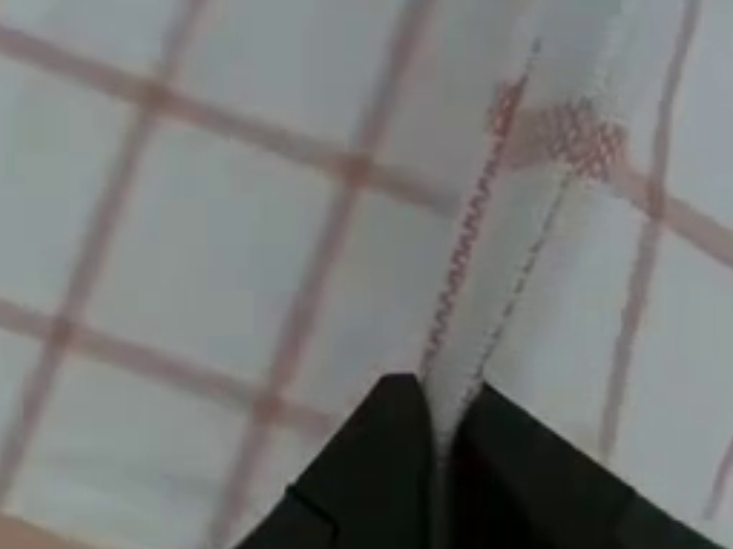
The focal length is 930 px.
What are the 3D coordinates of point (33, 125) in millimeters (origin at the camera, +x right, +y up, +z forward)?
(-89, 40, 245)

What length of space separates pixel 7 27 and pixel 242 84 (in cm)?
6.5

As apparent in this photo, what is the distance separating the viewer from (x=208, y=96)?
0.804 ft

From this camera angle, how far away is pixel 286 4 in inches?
9.70

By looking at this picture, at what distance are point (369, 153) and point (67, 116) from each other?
0.08 meters

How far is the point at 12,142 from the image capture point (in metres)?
0.24

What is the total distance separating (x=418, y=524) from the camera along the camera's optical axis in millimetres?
72

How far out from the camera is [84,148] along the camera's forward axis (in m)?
0.25

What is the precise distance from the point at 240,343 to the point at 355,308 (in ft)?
0.10

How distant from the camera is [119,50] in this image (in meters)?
0.24

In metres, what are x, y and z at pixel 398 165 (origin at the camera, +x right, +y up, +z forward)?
(0.008, 0.029, 0.247)

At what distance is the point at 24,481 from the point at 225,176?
95mm

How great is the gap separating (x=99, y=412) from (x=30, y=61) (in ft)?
0.31

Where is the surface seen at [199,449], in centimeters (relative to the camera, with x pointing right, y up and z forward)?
(-4.4, -4.6, 24.5)

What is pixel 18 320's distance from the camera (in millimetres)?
245

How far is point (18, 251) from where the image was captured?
243 millimetres

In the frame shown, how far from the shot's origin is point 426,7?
9.76 inches

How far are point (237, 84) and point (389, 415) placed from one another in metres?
0.17
